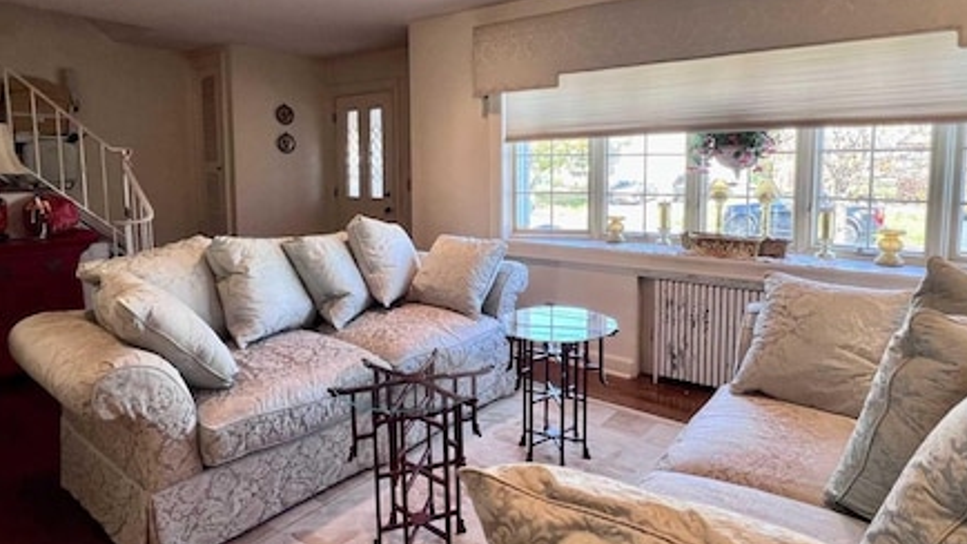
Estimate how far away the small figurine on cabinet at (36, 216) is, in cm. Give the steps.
Edge pixels: (37, 193), (37, 239)
True size ≈ 29.5 cm
Size in pixels = 239 - 193 = 46 px
Focal length ≈ 590 px
Distance from the camera = focal length · true size / size in pixels = 590 · 29.5 / 46 = 378.4 cm
